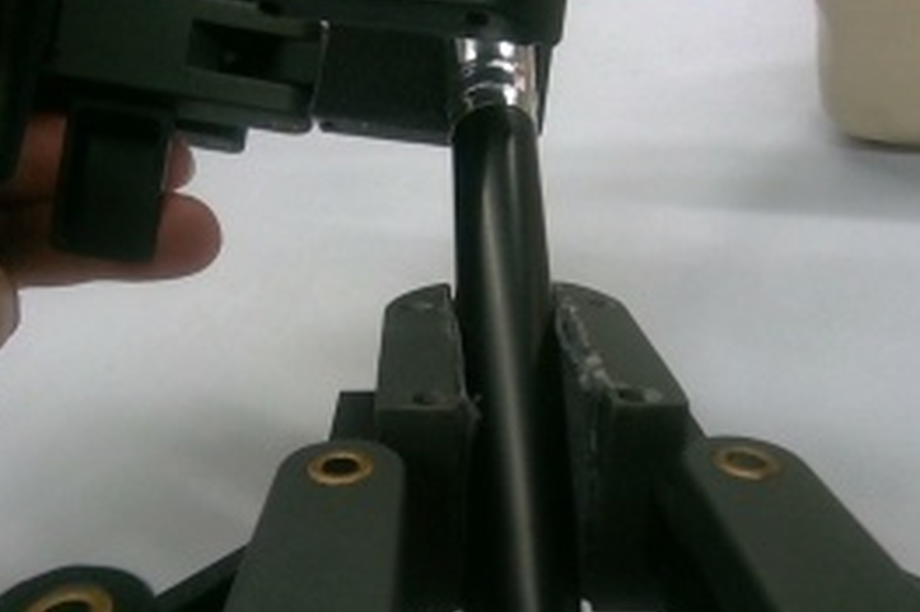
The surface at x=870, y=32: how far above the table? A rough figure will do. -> It's 38 millimeters up.
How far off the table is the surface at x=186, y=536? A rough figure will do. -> Its height is 0 millimeters.
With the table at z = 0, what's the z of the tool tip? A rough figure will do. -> The drop is 59 millimeters.
